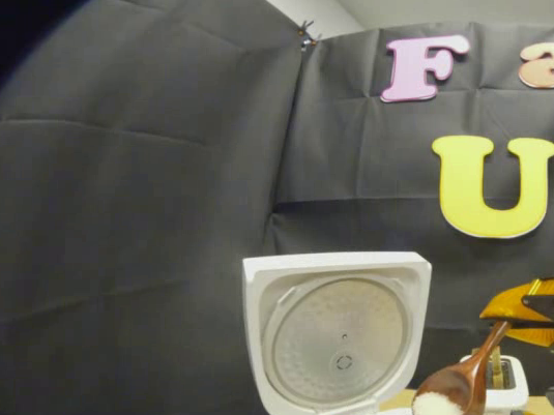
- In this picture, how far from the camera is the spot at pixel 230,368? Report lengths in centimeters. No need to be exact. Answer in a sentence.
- It's 86 cm away.
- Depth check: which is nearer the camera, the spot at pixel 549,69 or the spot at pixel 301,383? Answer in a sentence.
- The spot at pixel 301,383 is closer.
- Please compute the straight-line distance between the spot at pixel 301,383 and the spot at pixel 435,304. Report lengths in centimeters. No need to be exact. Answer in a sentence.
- My estimate is 57 cm.
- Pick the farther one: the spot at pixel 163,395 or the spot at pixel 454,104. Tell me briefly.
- Farther: the spot at pixel 454,104
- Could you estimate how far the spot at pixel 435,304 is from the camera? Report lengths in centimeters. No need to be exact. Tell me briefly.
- Looks like 76 cm.
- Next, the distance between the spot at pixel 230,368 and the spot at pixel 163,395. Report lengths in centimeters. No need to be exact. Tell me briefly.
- roughly 24 cm
